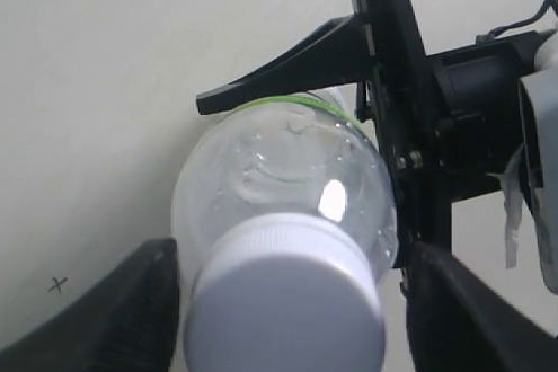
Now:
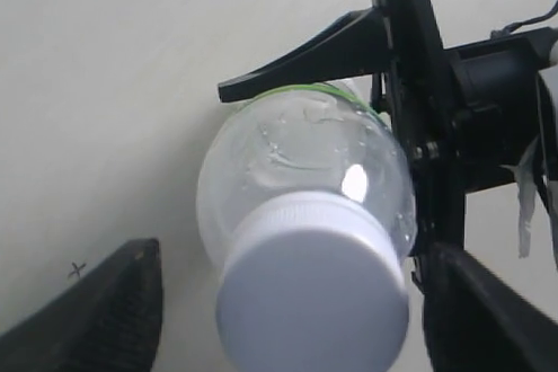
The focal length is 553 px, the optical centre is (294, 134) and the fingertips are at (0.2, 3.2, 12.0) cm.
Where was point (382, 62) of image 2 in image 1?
[364, 70]
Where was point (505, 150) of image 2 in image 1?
[490, 158]
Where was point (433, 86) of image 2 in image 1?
[416, 93]
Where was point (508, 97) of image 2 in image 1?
[492, 104]
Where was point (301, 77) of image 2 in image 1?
[283, 86]
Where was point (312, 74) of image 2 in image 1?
[294, 84]
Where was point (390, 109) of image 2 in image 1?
[374, 118]
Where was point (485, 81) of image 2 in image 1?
[468, 88]
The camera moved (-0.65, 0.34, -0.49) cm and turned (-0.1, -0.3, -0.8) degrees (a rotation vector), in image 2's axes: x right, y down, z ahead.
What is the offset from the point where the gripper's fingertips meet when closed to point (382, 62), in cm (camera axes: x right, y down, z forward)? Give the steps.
Same point in image 1: (364, 70)
Lens distortion: small
Corrected for the turn = (364, 70) rotated by (0.1, 0.3, 0.8) degrees = (368, 70)
Parallax in x = 368 - 382 = -14 px
Pixels from centre = 368 - 294 = 74 px
Depth = (focal length * move right - pixels from centre * move ahead) / parallax = (553 * (-0.65) - 74 * (-0.49)) / (-14) = (-359.45 - (-36.26)) / (-14) = -323.19 / (-14) = 23.1 cm
Right of the camera = (x - centre x) * depth / focal length = (382 - 294) * 23.1 / 553 = 3.7 cm
Down from the camera = (y - centre y) * depth / focal length = (62 - 134) * 23.1 / 553 = -3.0 cm
Offset = (right, down, depth) - fingertips = (3.7, -3.0, 23.1) - (0.2, 3.2, 12.0) = (3.5, -6.2, 11.1) cm
If I closed now, would that point be between the fingertips? no
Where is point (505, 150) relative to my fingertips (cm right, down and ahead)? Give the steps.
Same point in image 1: (490, 158)
Lens distortion: small
Corrected for the turn = (490, 158) rotated by (0.1, 0.3, 0.8) degrees = (493, 160)
Parallax in x = 493 - 505 = -12 px
Pixels from centre = 493 - 294 = 199 px
Depth = (focal length * move right - pixels from centre * move ahead) / parallax = (553 * (-0.65) - 199 * (-0.49)) / (-12) = (-359.45 - (-97.51)) / (-12) = -261.94 / (-12) = 21.8 cm
Right of the camera = (x - centre x) * depth / focal length = (505 - 294) * 21.8 / 553 = 8.3 cm
Down from the camera = (y - centre y) * depth / focal length = (150 - 134) * 21.8 / 553 = 0.6 cm
Offset = (right, down, depth) - fingertips = (8.3, 0.6, 21.8) - (0.2, 3.2, 12.0) = (8.1, -2.6, 9.8) cm
If I closed now, would that point be between the fingertips? no
